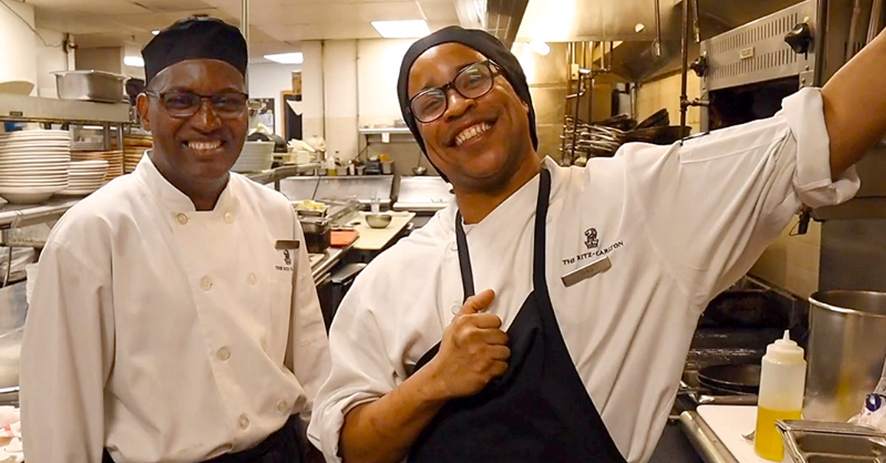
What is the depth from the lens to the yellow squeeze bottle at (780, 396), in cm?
143.6
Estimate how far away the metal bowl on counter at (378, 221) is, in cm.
561.7
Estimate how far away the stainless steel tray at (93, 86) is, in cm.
299.8
